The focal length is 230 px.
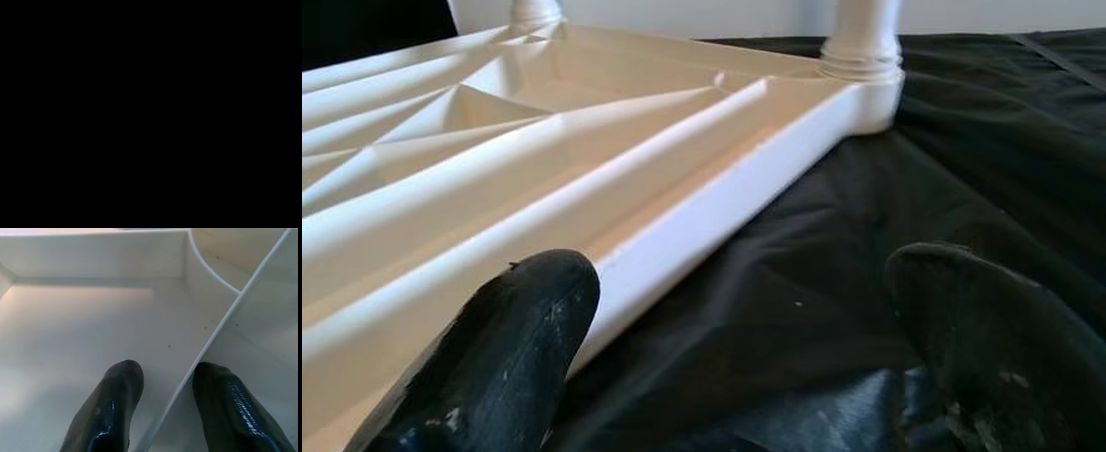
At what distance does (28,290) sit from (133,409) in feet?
0.372

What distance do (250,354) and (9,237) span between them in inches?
5.27

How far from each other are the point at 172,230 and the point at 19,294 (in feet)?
0.358

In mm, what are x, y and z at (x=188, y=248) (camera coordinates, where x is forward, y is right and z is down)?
(99, 17, -38)

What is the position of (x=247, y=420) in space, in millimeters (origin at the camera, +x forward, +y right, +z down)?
(62, 26, 21)

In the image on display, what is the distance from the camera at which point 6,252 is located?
131 mm

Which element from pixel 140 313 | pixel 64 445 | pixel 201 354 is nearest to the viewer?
pixel 64 445

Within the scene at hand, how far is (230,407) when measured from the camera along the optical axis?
0.218 ft

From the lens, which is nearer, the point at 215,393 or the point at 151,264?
the point at 215,393

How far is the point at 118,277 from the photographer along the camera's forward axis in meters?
0.134

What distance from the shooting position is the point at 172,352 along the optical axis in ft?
0.351

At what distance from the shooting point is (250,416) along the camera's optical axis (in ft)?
0.205

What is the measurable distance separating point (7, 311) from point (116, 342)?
3.06 inches

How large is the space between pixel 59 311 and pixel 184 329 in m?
0.075

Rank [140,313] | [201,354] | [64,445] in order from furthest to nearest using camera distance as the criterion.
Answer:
1. [140,313]
2. [201,354]
3. [64,445]

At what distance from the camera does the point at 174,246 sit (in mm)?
101

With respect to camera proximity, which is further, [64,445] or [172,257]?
[172,257]

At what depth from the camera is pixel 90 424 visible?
0.202 feet

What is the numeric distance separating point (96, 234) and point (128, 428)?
0.273 feet

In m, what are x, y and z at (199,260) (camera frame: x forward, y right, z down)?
(0.098, 0.021, -0.033)

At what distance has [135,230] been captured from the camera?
0.320 ft

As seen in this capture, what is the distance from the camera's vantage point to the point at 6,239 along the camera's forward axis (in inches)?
4.79

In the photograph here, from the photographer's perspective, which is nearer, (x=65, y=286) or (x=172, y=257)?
(x=172, y=257)
